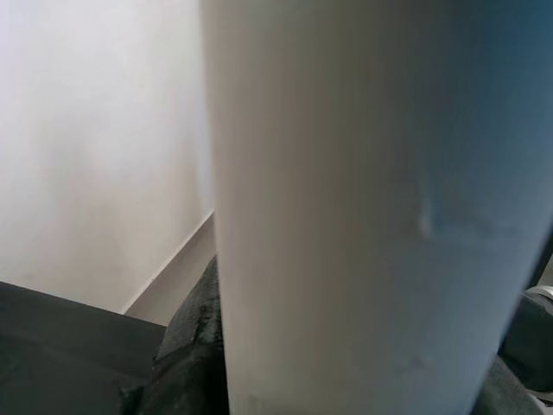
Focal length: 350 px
Query: Tell me the distance between the camera and the spot at pixel column 479, row 105.
1: 0.01 metres
2: 0.09 metres
3: 0.05 metres
4: 0.03 metres
Result: 3: 0.05 metres
Query: Can you measure the spot at pixel column 401, row 309 to the leg @ column 371, row 207, in meters? No need to be exact.
Result: 0.02 metres.
Query: What's the depth of the leg @ column 371, row 207 in this frame?
1: 0.22 metres
2: 0.10 metres
3: 0.45 metres
4: 0.05 metres
Result: 4: 0.05 metres
Query: Quick one: depth of the spot at pixel column 401, row 309?
1: 0.01 metres
2: 0.06 metres
3: 0.03 metres
4: 0.02 metres
Result: 2: 0.06 metres
Query: Please compute the straight-line distance between the spot at pixel column 479, row 105 and the spot at pixel column 176, row 341.
1: 0.03 metres
2: 0.07 metres
Result: 2: 0.07 metres
Query: Under 0.08 metres from the camera, the spot at pixel column 189, row 384?
1: Yes
2: No
Result: 1: Yes
